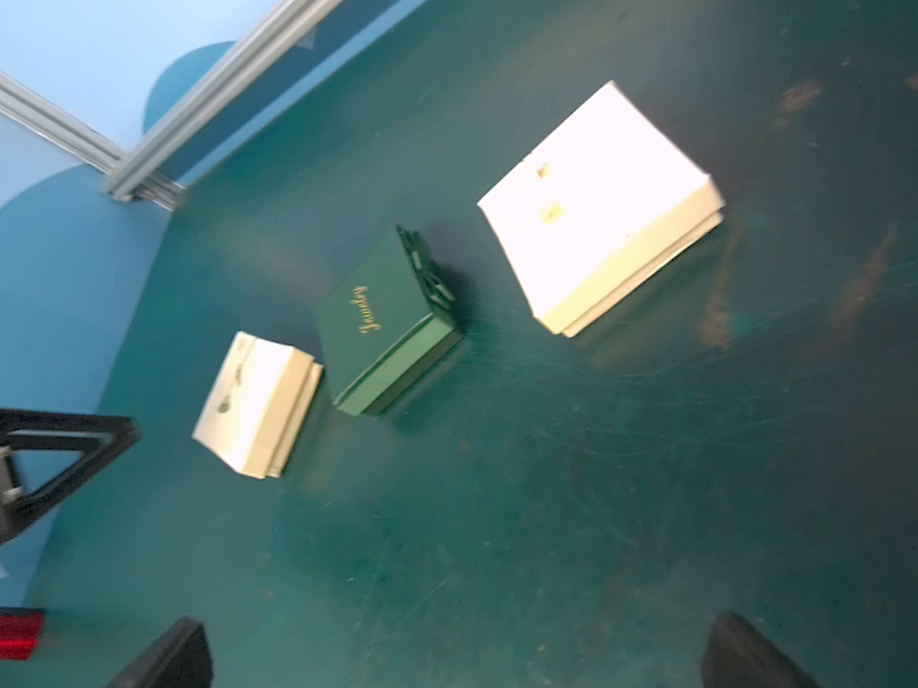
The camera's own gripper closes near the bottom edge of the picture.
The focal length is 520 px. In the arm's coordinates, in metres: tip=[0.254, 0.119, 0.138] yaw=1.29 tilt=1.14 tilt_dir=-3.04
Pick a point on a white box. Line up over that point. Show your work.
White box: at (267, 381)
Going straight down, the gripper lands at: (689, 686)
Error right in the image: about -0.241 m
Error up in the image: about 0.177 m
Image right, in the arm's axes = (cos(yaw), sin(yaw)) = (cos(1.29), sin(1.29)) = (0.277, 0.961)
Image up, in the arm's axes = (-sin(yaw), cos(yaw)) = (-0.961, 0.277)
Move = error right * image right + error up * image up = -0.241 * (0.277, 0.961) + 0.177 * (-0.961, 0.277) = (-0.237, -0.183) m
New position = tip + move = (0.254, 0.119) + (-0.237, -0.183) = (0.017, -0.064) m
Distance to move = sqrt((-0.237)^2 + (-0.183)^2) = 0.299 m
Already lined up (within 0.02 m)? 0.299 >= 0.02, so no
